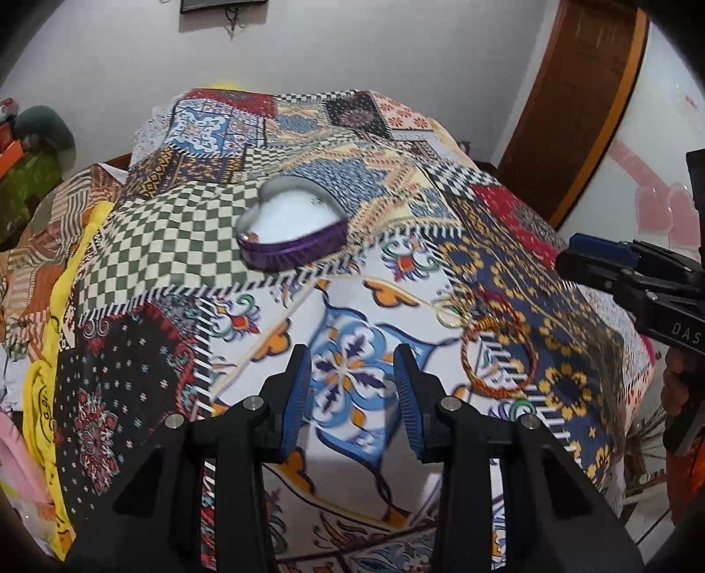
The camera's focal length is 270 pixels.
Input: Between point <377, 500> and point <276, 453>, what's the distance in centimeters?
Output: 7.3 centimeters
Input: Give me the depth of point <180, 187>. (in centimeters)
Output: 28.7 centimeters
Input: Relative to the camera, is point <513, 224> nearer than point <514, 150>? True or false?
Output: True
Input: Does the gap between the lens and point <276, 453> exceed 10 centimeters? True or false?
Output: False
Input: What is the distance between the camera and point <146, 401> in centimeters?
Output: 13.5 centimeters
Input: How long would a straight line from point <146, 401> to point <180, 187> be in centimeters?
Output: 27.2 centimeters
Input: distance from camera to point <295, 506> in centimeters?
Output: 10.1 centimeters
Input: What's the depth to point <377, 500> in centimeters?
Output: 9.8 centimeters
